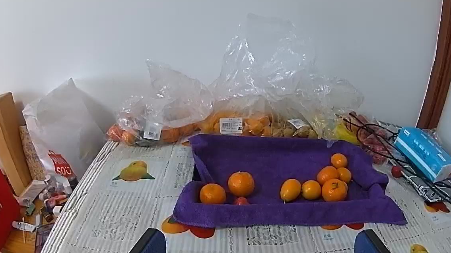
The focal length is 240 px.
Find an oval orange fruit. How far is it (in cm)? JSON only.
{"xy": [212, 193], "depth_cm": 36.3}
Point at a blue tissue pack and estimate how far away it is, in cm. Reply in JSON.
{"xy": [415, 144], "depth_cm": 50.6}
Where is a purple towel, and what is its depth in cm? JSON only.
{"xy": [272, 161], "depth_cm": 50.5}
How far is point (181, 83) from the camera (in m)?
0.433
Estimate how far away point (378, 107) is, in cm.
70.4
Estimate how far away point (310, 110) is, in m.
0.514
